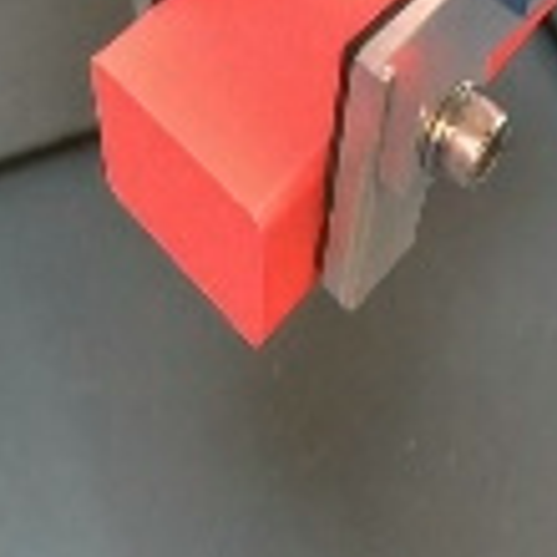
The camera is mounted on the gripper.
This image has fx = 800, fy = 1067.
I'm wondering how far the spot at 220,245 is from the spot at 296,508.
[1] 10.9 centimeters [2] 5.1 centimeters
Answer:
[1]
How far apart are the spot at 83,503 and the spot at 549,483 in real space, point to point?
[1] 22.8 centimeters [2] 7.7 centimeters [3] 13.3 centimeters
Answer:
[3]
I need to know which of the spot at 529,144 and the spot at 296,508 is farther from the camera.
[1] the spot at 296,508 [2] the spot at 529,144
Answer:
[2]
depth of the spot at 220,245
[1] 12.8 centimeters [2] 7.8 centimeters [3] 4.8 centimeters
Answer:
[1]
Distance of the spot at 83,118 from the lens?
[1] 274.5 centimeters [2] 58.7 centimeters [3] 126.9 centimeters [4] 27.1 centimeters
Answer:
[4]
